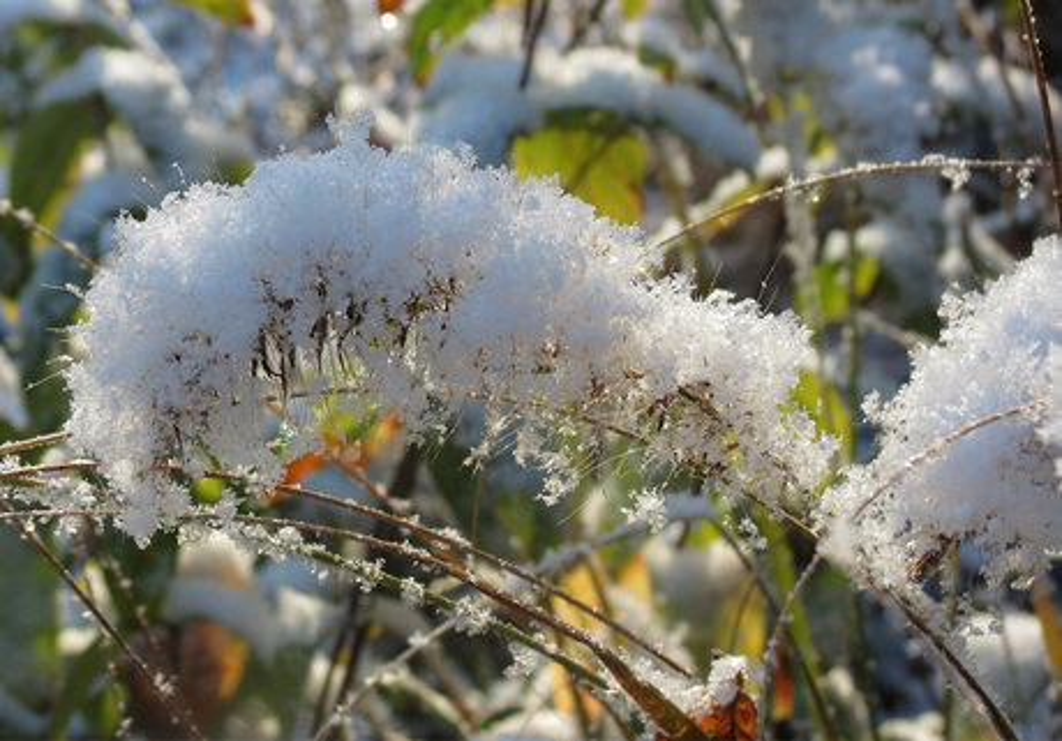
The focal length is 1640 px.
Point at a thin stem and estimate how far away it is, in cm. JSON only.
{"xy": [855, 171], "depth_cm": 26.7}
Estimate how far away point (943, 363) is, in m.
0.248
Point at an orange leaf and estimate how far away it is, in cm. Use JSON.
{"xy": [652, 700], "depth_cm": 24.5}
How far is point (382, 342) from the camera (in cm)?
22.8
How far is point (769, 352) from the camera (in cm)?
24.0
